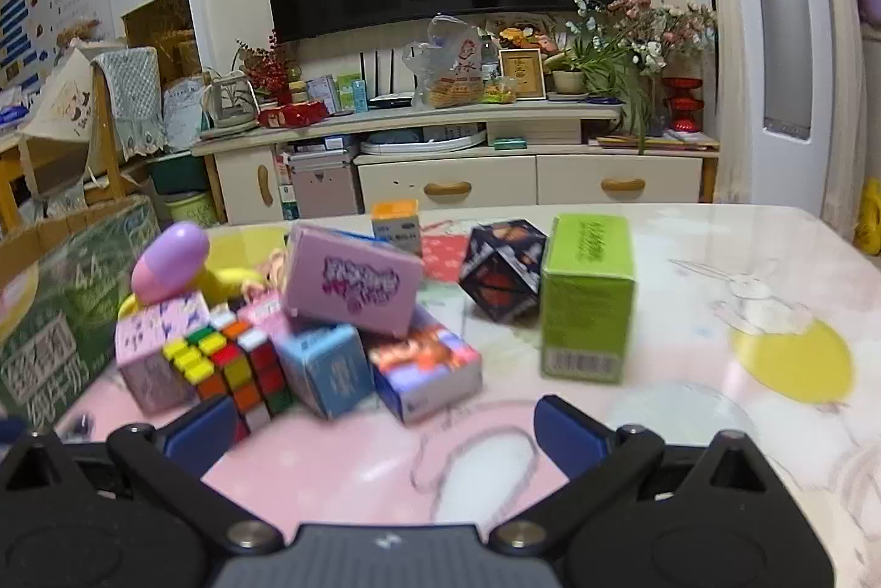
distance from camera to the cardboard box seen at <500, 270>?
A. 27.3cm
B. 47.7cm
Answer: A. 27.3cm
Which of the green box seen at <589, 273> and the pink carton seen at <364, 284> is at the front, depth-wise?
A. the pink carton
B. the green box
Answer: B. the green box
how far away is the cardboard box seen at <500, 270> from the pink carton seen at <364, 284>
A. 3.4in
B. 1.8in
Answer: A. 3.4in
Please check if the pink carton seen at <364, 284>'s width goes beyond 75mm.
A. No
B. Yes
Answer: A. No
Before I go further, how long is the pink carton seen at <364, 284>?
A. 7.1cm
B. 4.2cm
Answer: A. 7.1cm
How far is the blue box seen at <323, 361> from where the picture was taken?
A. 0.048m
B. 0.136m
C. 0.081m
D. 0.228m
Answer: D. 0.228m
